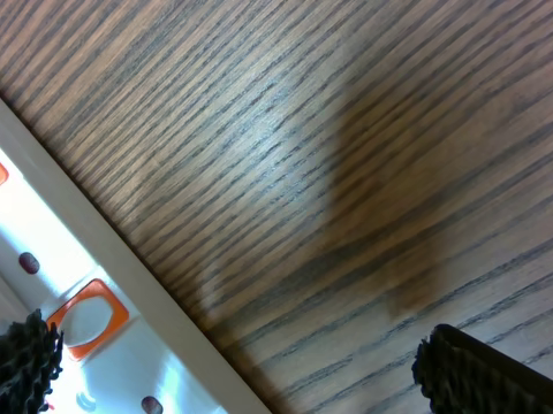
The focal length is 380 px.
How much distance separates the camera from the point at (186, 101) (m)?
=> Around 0.115 m.
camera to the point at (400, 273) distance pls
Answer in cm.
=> 11.5 cm.
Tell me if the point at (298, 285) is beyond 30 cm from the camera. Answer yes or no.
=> No.
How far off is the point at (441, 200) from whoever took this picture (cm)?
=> Depth: 11.0 cm.
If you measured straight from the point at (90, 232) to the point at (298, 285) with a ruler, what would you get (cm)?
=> That's roughly 6.8 cm.
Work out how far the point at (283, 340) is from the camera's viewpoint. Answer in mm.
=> Its depth is about 125 mm.
